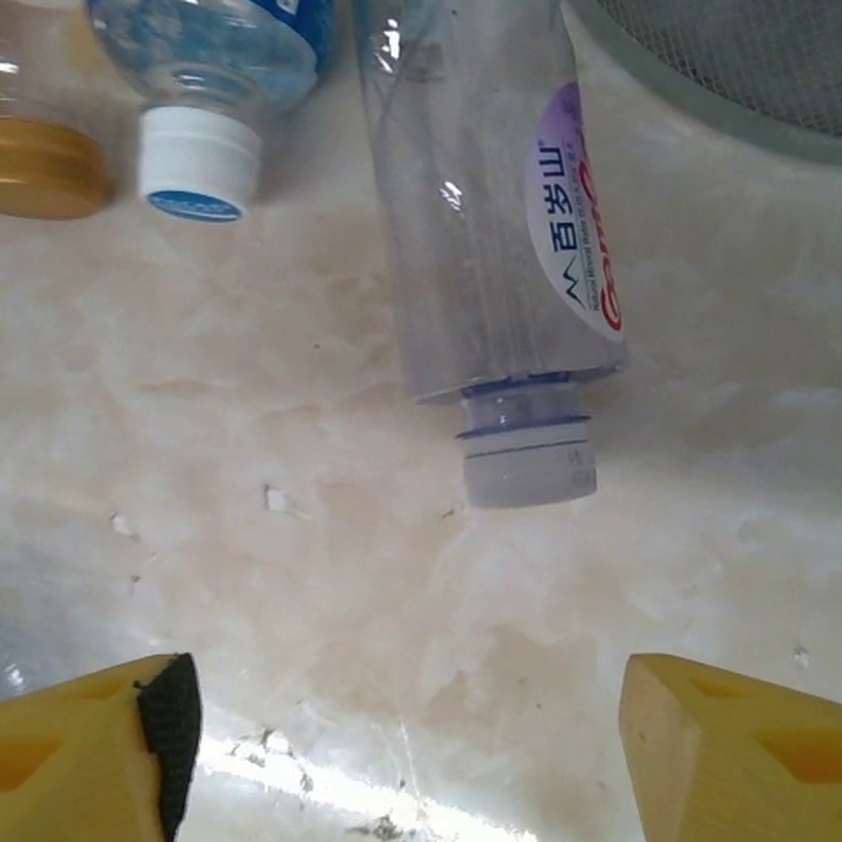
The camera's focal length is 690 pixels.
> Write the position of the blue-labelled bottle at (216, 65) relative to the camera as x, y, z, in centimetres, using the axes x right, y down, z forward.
(-4.8, -9.1, 17.2)
